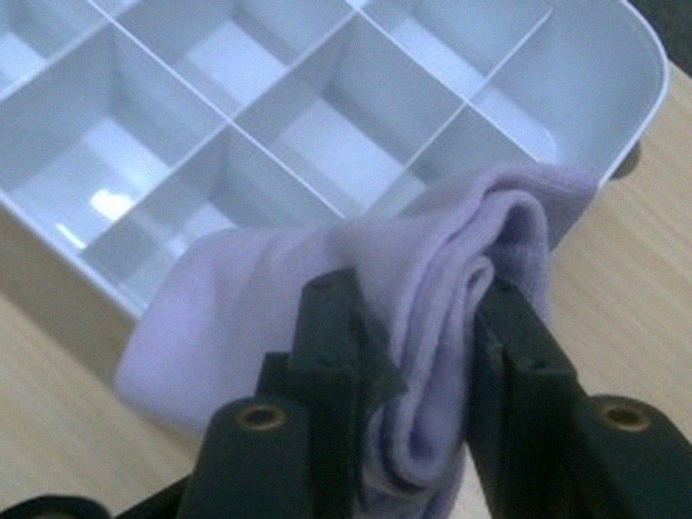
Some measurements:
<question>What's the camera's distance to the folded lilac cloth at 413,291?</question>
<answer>8.6 cm</answer>
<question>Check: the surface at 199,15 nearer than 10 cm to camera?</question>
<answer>no</answer>
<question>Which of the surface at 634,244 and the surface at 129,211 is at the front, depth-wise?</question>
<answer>the surface at 129,211</answer>
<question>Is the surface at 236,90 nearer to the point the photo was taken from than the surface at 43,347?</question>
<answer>no</answer>
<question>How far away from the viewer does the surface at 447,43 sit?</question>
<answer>32.8 cm</answer>
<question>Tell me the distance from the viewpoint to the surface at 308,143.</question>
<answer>29.3 cm</answer>
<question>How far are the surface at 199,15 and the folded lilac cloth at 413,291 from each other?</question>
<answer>24.1 cm</answer>
